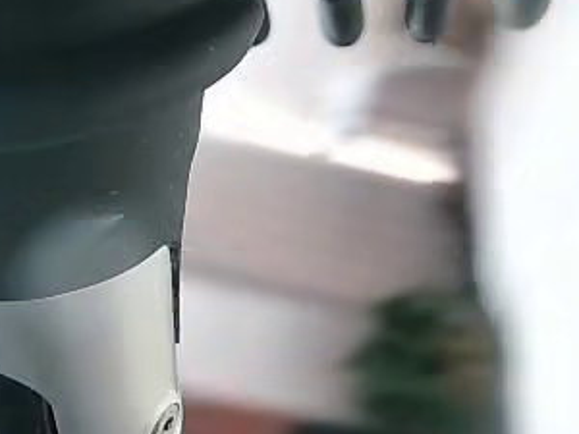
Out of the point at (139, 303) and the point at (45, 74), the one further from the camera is the point at (139, 303).
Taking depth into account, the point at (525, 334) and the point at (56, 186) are 87.1 cm apart.
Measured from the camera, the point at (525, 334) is 84.0 cm away.
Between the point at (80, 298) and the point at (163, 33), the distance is 3.3 cm.
